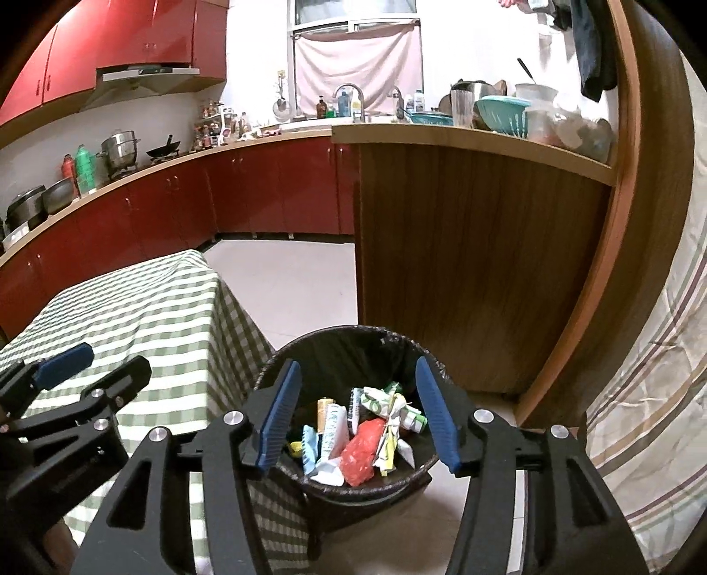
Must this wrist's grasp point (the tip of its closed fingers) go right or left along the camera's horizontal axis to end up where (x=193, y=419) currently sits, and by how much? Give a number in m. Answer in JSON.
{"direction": "left", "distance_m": 0.137}

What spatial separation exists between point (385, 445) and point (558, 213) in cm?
51.7

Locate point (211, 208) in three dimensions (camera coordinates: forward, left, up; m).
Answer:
(1.823, 1.145, 0.705)

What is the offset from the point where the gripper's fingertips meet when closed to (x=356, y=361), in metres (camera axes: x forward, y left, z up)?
(0.236, 0.002, -0.049)

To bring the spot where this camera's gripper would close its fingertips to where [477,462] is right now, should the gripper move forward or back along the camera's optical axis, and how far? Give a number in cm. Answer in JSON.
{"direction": "back", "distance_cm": 6.9}

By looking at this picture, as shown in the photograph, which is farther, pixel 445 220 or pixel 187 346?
pixel 445 220

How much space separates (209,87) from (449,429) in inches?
114.67

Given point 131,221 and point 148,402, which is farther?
point 131,221

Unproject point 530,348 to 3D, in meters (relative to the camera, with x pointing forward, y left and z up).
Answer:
(0.616, -0.465, -0.134)

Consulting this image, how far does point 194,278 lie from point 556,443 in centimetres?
44.2

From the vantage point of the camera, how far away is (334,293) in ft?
4.501

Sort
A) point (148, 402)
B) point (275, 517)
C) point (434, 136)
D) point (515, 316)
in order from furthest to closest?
1. point (515, 316)
2. point (434, 136)
3. point (275, 517)
4. point (148, 402)

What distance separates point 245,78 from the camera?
1.621 m

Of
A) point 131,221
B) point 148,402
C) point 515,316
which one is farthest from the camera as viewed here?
point 131,221

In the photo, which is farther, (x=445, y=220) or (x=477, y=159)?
(x=445, y=220)

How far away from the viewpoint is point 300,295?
136.5cm

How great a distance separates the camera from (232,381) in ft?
1.014

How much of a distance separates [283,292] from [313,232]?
0.603 m

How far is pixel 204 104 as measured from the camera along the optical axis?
1723mm

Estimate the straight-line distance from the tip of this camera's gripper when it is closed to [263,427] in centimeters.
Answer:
6.4

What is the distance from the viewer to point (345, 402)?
356 millimetres

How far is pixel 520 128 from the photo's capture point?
458mm

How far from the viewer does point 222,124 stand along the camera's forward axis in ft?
5.711

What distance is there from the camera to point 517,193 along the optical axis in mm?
424

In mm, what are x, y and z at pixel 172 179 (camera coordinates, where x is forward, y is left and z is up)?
(1362, 1229, 787)

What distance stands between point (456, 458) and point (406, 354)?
281 mm

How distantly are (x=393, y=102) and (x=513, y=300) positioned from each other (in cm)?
186.1
